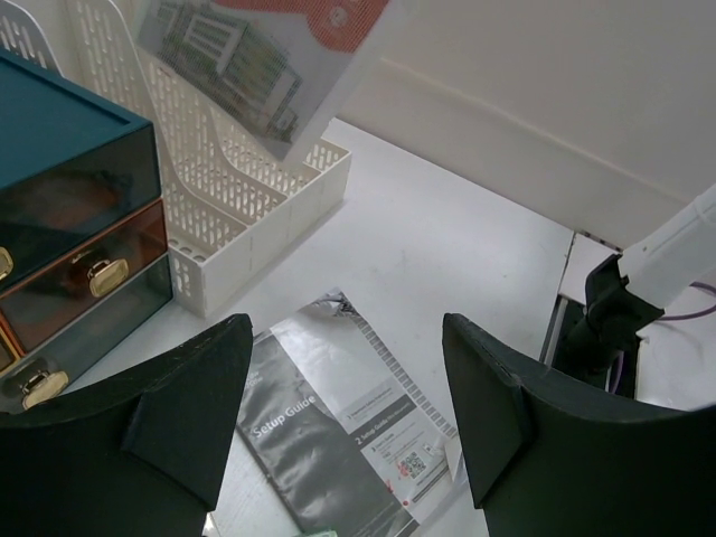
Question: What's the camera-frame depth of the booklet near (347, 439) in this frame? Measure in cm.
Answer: Its depth is about 44.1 cm.

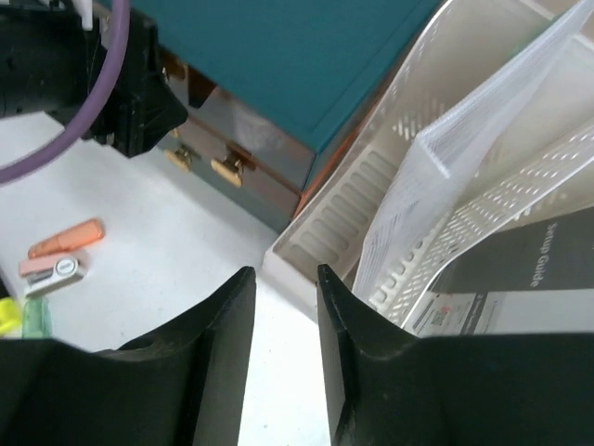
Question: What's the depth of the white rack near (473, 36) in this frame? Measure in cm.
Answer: Its depth is about 33.2 cm.

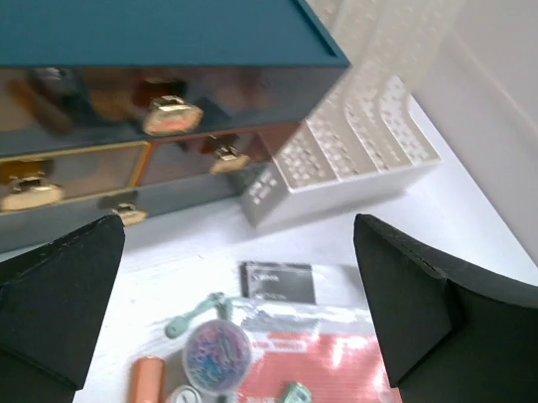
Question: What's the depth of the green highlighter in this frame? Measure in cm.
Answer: Its depth is about 37.2 cm.

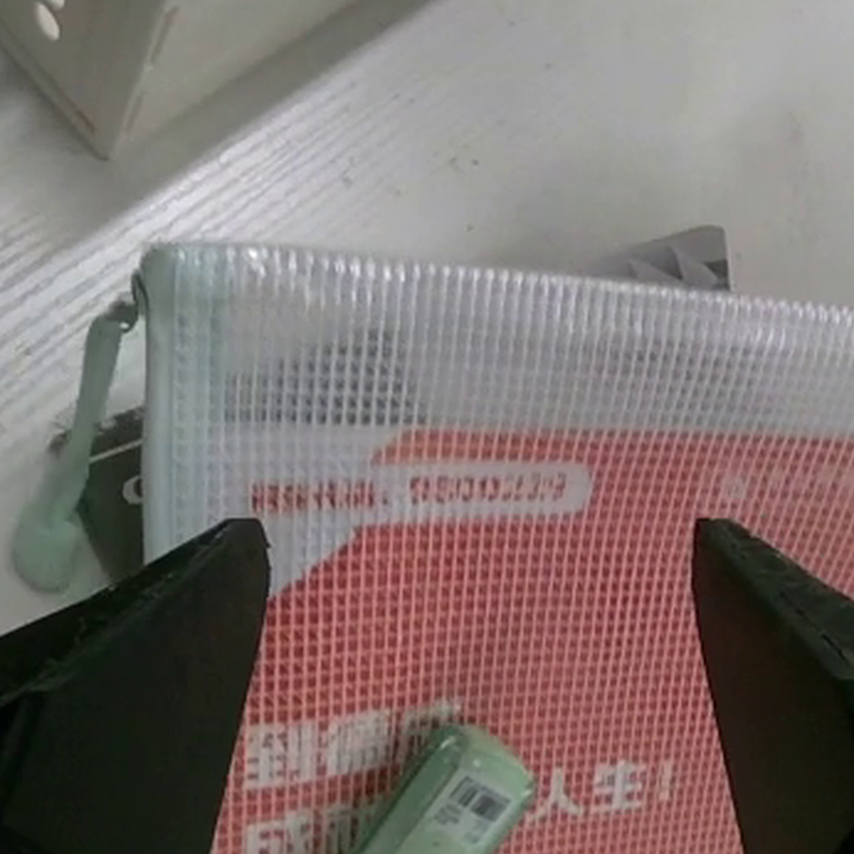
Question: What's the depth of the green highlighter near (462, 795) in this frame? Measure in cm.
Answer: Its depth is about 20.0 cm.

